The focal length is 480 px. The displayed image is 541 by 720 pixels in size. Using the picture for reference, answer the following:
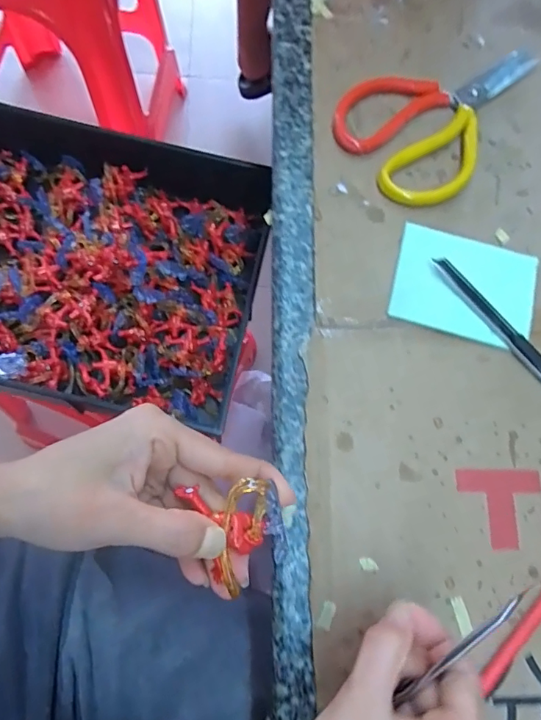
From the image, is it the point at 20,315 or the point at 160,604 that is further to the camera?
the point at 20,315

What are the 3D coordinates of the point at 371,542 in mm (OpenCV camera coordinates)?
(62, 113, 287)

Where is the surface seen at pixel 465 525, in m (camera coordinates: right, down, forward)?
(0.123, 0.104, 0.295)

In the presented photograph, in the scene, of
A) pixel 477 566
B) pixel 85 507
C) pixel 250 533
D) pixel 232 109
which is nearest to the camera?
pixel 85 507

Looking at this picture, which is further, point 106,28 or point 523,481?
point 106,28

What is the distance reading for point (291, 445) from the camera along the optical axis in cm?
31.0

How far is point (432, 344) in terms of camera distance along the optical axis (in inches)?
13.07

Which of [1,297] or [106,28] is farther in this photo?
[106,28]

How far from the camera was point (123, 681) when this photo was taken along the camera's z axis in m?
0.340

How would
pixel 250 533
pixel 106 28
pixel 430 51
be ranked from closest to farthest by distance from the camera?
pixel 250 533 < pixel 430 51 < pixel 106 28

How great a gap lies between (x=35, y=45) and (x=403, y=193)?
1.416 meters

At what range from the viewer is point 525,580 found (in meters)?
0.288

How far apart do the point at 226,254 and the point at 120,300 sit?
0.446 feet

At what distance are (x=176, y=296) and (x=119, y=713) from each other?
15.86 inches

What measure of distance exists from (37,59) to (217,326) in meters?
1.324

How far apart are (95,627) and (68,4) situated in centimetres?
97.5

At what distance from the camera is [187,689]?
342 mm

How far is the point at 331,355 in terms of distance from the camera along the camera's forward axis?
32.6cm

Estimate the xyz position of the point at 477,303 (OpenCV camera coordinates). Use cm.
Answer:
(14.4, -3.8, 33.9)

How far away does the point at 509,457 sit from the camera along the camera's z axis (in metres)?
0.313

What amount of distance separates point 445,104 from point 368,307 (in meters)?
0.191

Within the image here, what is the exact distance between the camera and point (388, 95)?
1.308ft

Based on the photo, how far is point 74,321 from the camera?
0.535 metres
